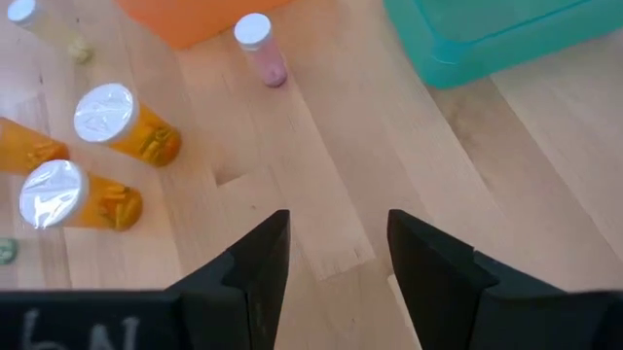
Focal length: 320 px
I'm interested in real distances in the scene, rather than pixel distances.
(1) Kindly provide the distance between the spot at pixel (297, 242) and the spot at pixel (569, 129).
Solution: Roughly 0.218 m
(2) The spot at pixel (244, 184) closer than 0.3 m to the lens? Return a boolean.
Solution: True
(3) Okay, the spot at pixel (120, 28) versus the spot at pixel (237, 185): which one's closer to the camera?
Solution: The spot at pixel (237, 185)
